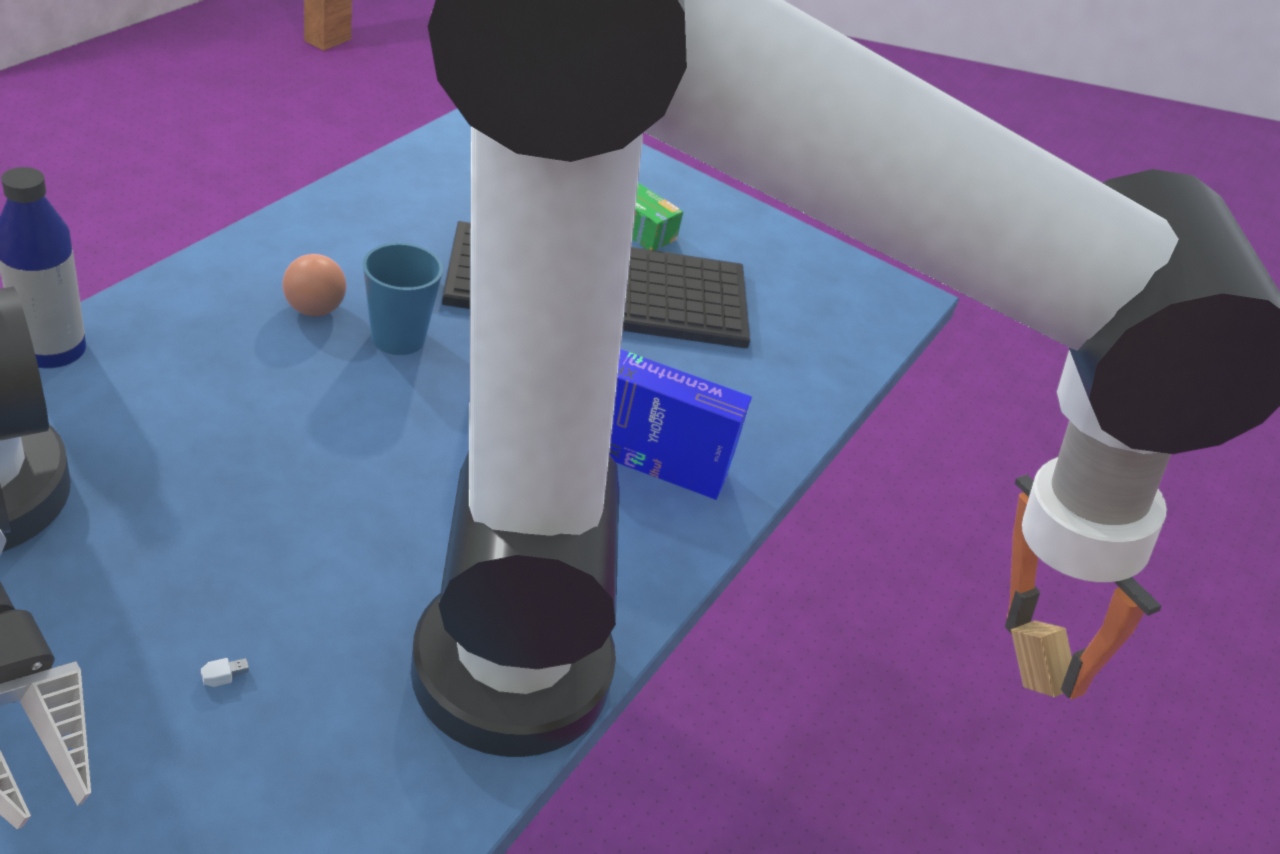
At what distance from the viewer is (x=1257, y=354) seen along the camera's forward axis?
0.659 metres

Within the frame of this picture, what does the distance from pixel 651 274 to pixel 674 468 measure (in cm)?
28.2

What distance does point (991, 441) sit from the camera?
7.389 feet

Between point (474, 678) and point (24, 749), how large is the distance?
0.944 ft

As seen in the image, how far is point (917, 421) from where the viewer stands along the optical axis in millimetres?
2257

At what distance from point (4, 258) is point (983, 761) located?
1.350m

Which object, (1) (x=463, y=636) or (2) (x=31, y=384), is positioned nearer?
(1) (x=463, y=636)

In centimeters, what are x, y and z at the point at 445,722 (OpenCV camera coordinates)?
(-13.2, 20.0, 86.5)

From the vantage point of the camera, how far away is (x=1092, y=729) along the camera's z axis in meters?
1.812

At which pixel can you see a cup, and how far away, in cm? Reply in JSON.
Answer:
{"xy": [399, 306], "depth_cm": 111.3}

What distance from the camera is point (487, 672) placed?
2.829 ft

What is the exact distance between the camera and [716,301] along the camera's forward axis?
4.198 feet

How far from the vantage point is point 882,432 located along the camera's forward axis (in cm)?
221.7

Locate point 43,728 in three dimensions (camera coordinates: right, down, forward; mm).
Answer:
(-321, 162, 686)

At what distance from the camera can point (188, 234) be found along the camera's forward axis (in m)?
2.282

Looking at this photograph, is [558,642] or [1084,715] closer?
[558,642]

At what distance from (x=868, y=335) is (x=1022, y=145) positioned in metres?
0.676

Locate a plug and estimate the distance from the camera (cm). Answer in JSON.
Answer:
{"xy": [222, 671], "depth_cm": 87.0}

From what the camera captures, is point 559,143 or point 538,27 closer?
point 538,27
